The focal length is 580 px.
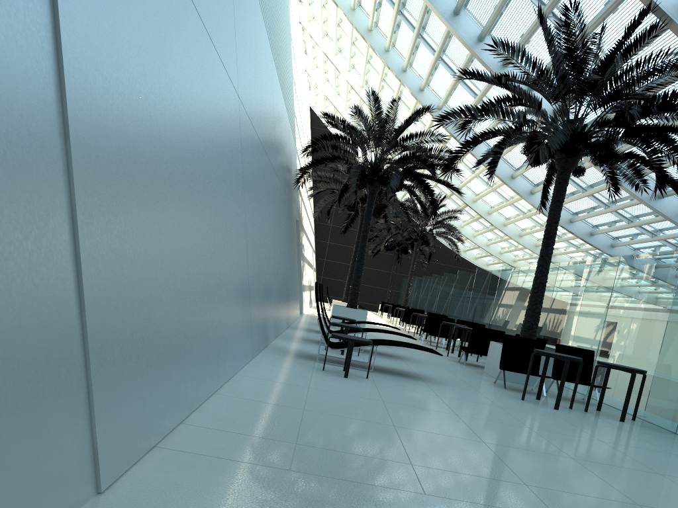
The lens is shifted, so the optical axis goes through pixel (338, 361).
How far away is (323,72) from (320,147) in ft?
63.9

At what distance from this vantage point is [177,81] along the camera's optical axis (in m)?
4.19

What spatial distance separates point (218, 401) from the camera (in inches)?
191

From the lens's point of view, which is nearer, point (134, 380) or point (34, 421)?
point (34, 421)

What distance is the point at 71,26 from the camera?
8.06ft

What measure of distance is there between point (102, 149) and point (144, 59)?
40.8 inches

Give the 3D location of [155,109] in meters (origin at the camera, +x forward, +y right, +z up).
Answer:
(3.64, -1.15, 1.59)

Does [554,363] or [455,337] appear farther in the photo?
[455,337]

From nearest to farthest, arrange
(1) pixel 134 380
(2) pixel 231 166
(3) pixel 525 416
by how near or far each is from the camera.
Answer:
(1) pixel 134 380
(2) pixel 231 166
(3) pixel 525 416

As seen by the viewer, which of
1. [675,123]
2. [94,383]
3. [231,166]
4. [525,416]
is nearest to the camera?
[94,383]

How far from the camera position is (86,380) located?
2.53 m

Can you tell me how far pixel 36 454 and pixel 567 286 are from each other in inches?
488

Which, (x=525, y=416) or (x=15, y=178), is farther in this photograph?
(x=525, y=416)

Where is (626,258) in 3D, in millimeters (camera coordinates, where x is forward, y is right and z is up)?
(10323, 5144, 1844)

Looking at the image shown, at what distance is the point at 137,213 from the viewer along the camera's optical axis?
10.6ft

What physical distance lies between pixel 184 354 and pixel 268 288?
574cm

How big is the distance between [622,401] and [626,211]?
12.5 meters

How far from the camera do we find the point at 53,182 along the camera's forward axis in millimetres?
2289

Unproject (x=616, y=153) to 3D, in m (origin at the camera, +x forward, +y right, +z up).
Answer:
(10.56, 5.08, 3.81)

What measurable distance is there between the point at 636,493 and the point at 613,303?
701cm

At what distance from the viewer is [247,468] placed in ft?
10.9

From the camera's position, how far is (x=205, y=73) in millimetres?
5206

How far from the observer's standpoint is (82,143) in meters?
2.53
